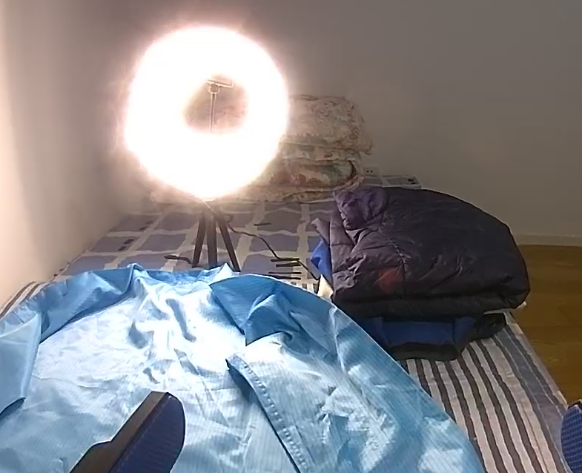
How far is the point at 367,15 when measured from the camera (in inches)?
70.23

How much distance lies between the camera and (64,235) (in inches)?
38.83

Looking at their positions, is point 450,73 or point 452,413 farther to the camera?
point 450,73

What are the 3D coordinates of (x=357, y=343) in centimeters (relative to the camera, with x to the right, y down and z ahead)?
(9.2, 15.1, 61.9)

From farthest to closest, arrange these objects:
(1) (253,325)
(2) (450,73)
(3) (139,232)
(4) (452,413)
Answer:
1. (2) (450,73)
2. (3) (139,232)
3. (1) (253,325)
4. (4) (452,413)

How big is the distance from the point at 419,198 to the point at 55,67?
2.752ft

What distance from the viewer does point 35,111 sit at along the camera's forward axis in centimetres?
82.8

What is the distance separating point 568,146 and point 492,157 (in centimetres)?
43.3

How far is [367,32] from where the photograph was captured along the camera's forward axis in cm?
181.8

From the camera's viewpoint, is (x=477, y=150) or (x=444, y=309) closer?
(x=444, y=309)

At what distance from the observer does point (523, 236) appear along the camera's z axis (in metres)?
2.159

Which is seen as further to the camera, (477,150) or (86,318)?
(477,150)

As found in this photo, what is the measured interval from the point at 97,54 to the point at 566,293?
1.915 meters

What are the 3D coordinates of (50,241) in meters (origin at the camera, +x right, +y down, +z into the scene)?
(-0.551, 0.006, 0.927)

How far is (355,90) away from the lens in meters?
1.929

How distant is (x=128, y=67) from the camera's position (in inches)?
49.78

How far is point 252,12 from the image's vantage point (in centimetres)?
179.4

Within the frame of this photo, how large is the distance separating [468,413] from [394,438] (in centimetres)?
11.3

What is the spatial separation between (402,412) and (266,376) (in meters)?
0.191

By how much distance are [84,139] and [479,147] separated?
1.715m

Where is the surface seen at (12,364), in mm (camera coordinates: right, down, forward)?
(-454, 193, 601)

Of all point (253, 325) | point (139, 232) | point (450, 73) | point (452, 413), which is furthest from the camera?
point (450, 73)

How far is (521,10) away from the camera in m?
1.695
